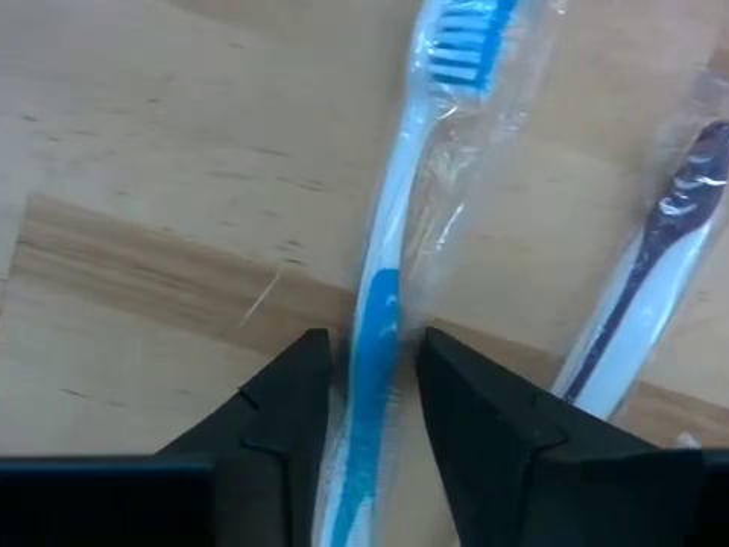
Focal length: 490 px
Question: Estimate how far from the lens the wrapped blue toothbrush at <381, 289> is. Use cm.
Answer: It's roughly 10.5 centimetres from the lens.

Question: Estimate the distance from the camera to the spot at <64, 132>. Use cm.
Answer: Roughly 9.2 centimetres.

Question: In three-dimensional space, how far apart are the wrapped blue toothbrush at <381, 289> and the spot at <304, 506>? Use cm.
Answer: Best guess: 4.5 centimetres.

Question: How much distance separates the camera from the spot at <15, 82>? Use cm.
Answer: Maybe 9.0 centimetres.

